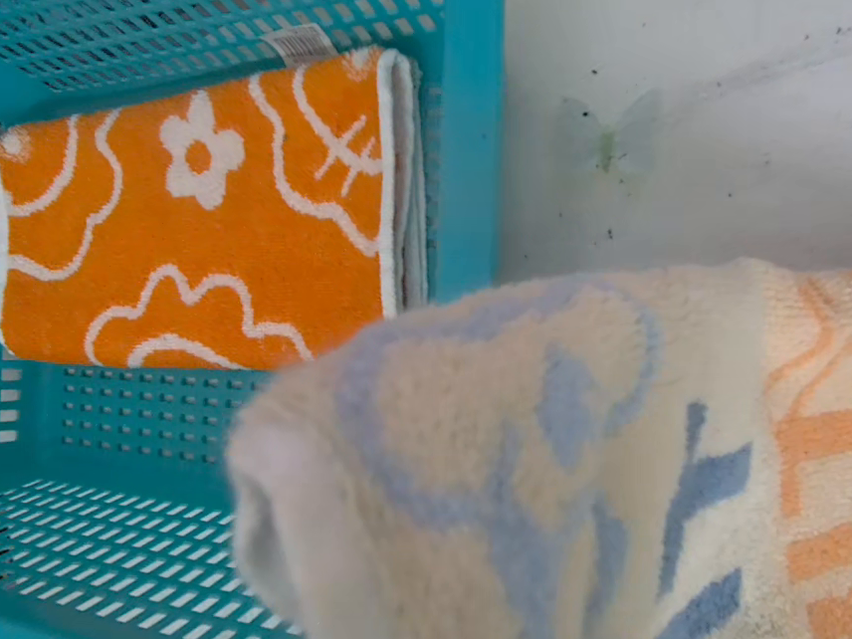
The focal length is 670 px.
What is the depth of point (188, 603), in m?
0.24
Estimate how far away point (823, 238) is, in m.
0.24
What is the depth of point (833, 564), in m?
0.17
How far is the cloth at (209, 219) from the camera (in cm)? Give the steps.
Actual span ≈ 12.2 cm
Edges: (182, 94), (243, 367)
Apparent span = √((243 - 182)² + (367 - 94)²) = 280 px
Depth = focal length × actual span / apparent span = 670 × 12.2 / 280 = 29.2 cm
